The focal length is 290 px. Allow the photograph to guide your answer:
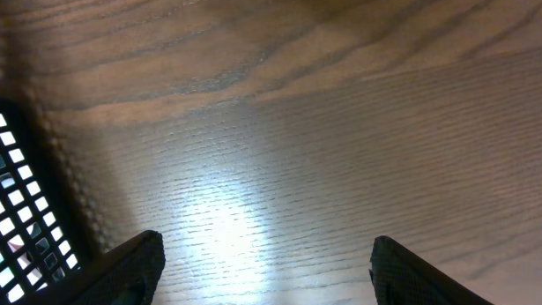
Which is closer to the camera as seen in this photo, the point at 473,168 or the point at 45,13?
the point at 45,13

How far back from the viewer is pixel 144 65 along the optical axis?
0.636 ft

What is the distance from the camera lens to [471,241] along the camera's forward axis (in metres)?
0.23

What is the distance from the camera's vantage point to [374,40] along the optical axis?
189mm

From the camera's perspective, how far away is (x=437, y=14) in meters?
0.18

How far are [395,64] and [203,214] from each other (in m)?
0.18

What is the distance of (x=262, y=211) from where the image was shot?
0.23m

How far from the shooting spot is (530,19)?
0.607 ft

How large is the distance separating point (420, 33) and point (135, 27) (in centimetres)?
18.9

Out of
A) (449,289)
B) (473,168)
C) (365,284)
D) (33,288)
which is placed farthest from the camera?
(365,284)

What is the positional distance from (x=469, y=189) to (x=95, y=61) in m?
0.29

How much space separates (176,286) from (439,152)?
0.24 m

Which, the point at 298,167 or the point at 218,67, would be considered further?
the point at 298,167

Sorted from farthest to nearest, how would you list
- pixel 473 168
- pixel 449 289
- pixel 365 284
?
pixel 365 284 > pixel 473 168 > pixel 449 289

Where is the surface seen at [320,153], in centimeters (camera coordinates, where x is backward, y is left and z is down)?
(-21.1, -3.6, 0.1)

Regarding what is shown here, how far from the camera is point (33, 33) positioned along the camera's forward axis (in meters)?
0.19

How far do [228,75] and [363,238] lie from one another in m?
0.16

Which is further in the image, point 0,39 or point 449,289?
point 0,39

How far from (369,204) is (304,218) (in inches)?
2.02

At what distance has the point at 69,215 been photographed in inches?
8.61

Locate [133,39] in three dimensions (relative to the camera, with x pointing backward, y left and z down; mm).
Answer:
(-189, 93, -76)

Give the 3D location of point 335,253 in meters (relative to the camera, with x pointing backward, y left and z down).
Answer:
(-0.235, -0.053, 0.083)

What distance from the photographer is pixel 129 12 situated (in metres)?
0.18
